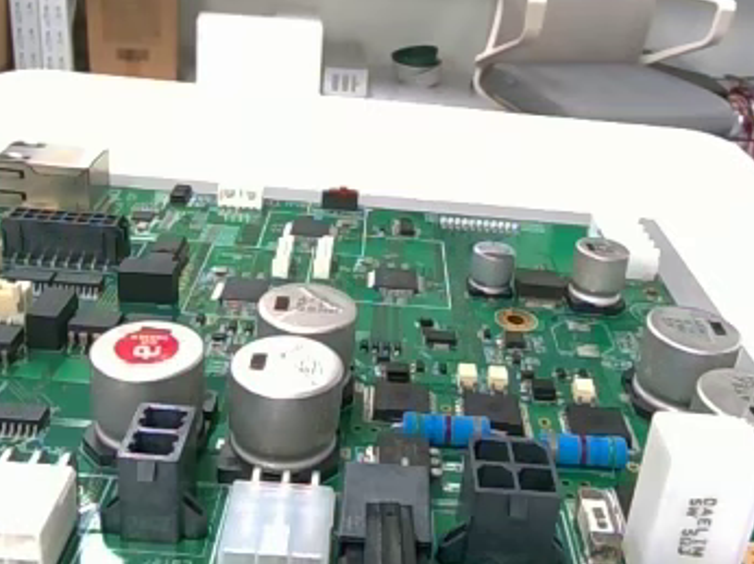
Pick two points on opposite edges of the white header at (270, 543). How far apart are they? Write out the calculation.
Physical span ≈ 1.5 cm
Edge pixels: (219, 539), (329, 549)
Apparent span = sqrt((329 - 219)^2 + (549 - 539)^2) = 110 px
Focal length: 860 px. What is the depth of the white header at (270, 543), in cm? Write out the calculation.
Depth = focal length * physical span / apparent span = 860 * 1.5 / 110 = 11.7 cm
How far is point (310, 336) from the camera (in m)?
0.15
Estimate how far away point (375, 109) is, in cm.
83.2
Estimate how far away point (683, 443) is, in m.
0.12
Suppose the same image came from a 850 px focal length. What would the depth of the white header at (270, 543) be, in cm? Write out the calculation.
Depth = focal length * physical span / apparent span = 850 * 1.5 / 110 = 11.6 cm
